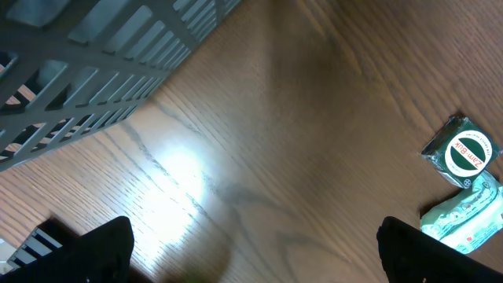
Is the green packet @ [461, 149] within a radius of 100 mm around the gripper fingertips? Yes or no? No.
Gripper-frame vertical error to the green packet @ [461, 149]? Down: 67 mm.
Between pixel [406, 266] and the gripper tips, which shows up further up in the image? The gripper tips.
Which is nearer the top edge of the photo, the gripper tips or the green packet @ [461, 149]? The green packet @ [461, 149].
